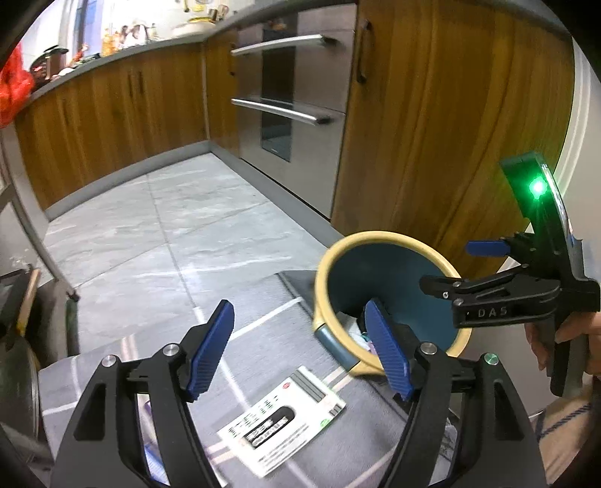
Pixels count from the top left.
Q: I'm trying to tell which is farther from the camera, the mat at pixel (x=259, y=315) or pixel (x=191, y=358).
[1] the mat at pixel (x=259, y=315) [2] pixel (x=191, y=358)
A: 1
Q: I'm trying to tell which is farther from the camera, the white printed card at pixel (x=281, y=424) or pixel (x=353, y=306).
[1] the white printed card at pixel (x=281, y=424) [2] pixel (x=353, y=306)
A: 2
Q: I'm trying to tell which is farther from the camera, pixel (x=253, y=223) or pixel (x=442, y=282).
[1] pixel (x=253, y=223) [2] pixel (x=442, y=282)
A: 1
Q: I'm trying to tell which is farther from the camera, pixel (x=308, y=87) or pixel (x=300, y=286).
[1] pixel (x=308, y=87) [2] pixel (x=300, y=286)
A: 1
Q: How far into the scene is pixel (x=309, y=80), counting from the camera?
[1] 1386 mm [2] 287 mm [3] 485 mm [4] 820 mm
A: 3
